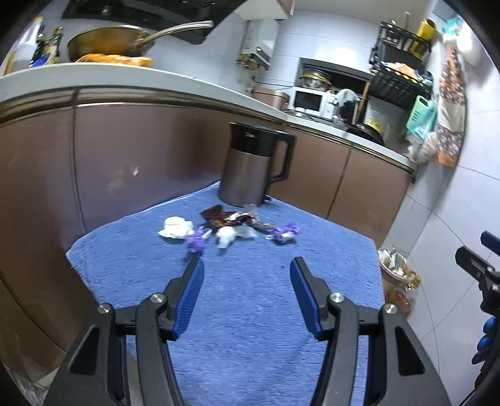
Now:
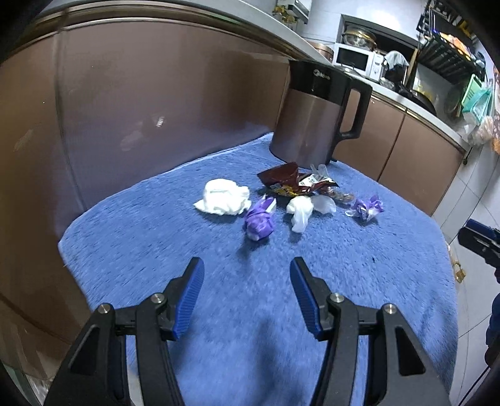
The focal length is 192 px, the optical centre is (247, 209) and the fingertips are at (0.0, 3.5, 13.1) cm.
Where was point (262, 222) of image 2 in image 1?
[196, 242]
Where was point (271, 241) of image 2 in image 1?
[205, 254]
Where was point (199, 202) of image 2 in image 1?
[161, 231]
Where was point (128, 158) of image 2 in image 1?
[113, 199]
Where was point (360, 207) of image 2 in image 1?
[275, 232]
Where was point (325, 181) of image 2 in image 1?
[245, 215]
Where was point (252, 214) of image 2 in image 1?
[192, 238]
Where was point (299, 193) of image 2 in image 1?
[225, 225]
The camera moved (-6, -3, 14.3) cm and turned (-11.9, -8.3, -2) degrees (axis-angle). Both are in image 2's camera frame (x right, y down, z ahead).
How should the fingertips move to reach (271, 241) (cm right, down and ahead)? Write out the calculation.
In image 1: (205, 254)
Lens distortion: too large to triangulate
Depth: about 23.1 cm
Right of the camera = (x - centre x) * depth / focal length = (271 - 247) * 23.1 / 192 = 2.9 cm
Down from the camera = (y - centre y) * depth / focal length = (241 - 209) * 23.1 / 192 = 3.9 cm
From the fingertips = (right, down, depth) - fingertips = (2.9, 3.9, 23.1) - (0.0, 3.5, 13.1) = (2.9, 0.4, 10.0) cm
Is that point where the fingertips would close? no
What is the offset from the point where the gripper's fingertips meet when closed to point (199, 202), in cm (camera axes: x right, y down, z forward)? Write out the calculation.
In image 1: (161, 231)
Lens distortion: too large to triangulate
Depth: about 24.8 cm
Right of the camera: about -6.4 cm
Down from the camera: about -0.9 cm
From the fingertips = (right, down, depth) - fingertips = (-6.4, -0.9, 24.8) - (0.0, 3.5, 13.1) = (-6.4, -4.4, 11.7) cm
Is that point where the fingertips would close? no
